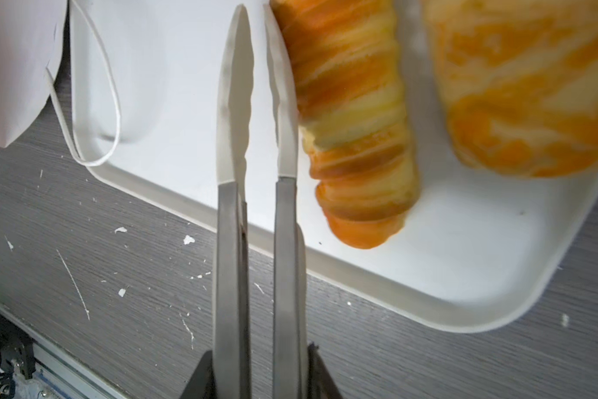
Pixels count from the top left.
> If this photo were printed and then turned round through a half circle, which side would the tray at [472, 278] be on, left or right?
Left
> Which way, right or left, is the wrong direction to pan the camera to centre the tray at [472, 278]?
Left
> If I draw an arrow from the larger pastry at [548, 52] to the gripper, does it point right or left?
Left
